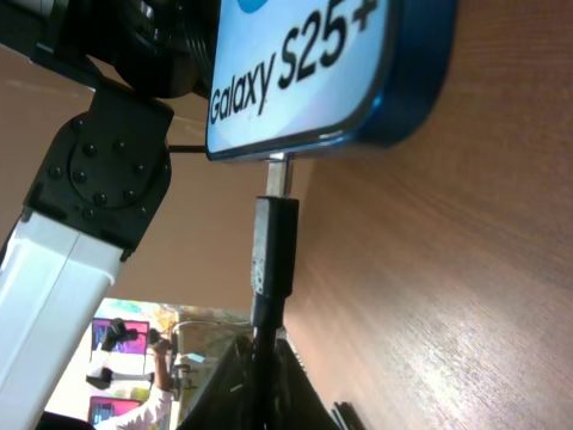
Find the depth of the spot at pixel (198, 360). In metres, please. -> About 1.980 metres
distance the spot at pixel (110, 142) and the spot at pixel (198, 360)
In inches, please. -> About 78.4 inches
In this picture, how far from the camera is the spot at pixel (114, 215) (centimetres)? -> About 19.7 centimetres
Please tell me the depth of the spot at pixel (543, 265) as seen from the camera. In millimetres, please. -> About 344 millimetres
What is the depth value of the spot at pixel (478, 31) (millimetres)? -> About 449 millimetres
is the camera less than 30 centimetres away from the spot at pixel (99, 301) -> Yes
